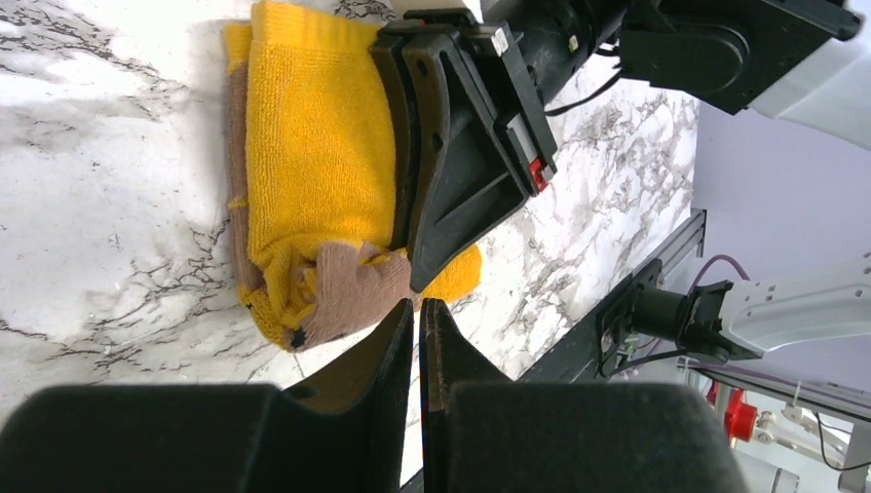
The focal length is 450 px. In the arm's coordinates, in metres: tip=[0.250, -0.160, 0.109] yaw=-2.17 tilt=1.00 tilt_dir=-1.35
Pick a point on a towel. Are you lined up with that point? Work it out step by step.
Towel: pixel (322, 276)
Spot straight below the gripper: (320, 275)
Offset right in the picture ≈ 0.001 m
Offset up in the picture ≈ -0.001 m
Picture right, in the arm's axes = (cos(yaw), sin(yaw)) = (cos(-2.17), sin(-2.17)) = (-0.564, -0.826)
Picture up, in the arm's axes = (-sin(yaw), cos(yaw)) = (0.826, -0.564)
Move = offset right × picture right + offset up × picture up = 0.001 × (-0.564, -0.826) + (-0.001) × (0.826, -0.564) = (-0.001, 0.000) m
Goal = tip + move = (0.250, -0.160) + (-0.001, 0.000) = (0.249, -0.160) m
Distance to move = √((-0.001)² + 0.000²) = 0.001 m
Lined up (within 0.02 m)? 0.001 < 0.02, so yes
